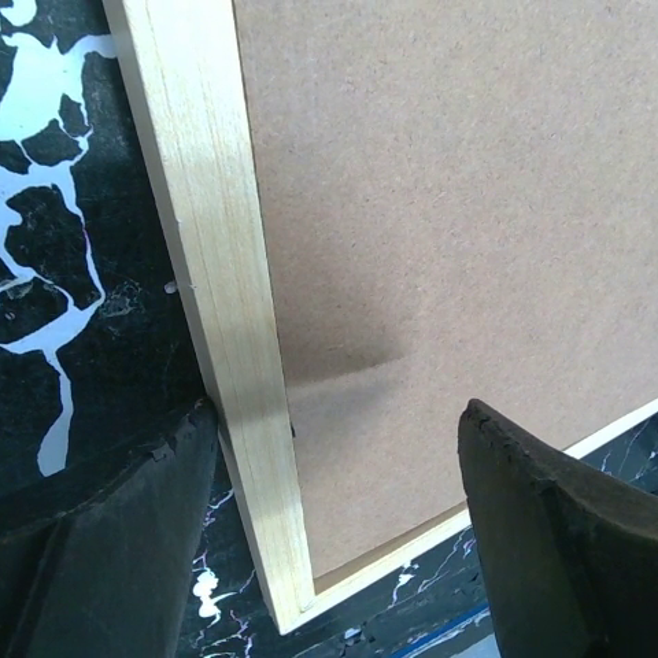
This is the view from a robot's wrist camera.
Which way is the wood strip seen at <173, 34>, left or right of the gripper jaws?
The wood strip seen at <173, 34> lies to the gripper's left.
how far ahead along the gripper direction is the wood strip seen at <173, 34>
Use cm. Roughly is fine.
Projected onto the approach axis, the distance from the fingertips to the wood strip seen at <173, 34> comes to 1 cm.
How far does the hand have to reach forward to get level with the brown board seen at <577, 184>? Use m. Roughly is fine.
The axial distance from the jaws to the brown board seen at <577, 184> is 0.05 m.
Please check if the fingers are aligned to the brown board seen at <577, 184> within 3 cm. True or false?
False.
